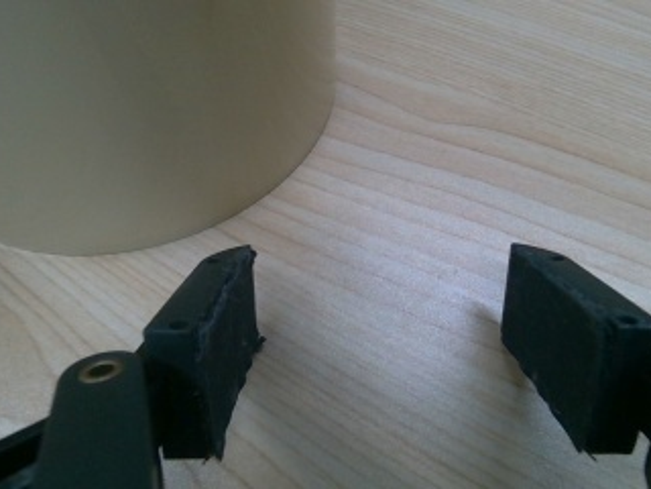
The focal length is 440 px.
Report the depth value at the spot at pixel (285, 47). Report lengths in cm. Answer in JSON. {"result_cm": 10.4}
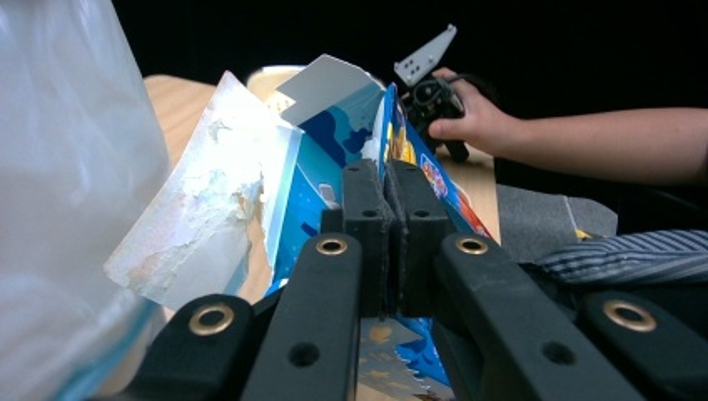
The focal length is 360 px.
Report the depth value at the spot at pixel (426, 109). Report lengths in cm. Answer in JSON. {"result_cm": 43.2}
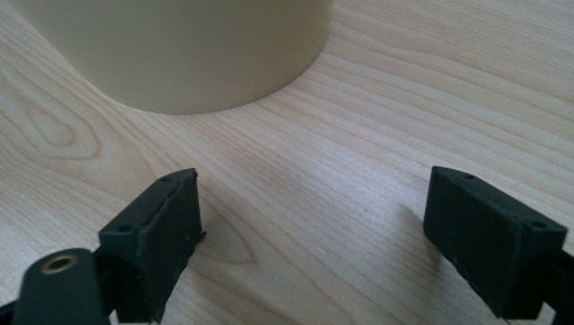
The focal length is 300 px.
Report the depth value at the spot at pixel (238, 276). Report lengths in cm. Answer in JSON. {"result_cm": 9.6}
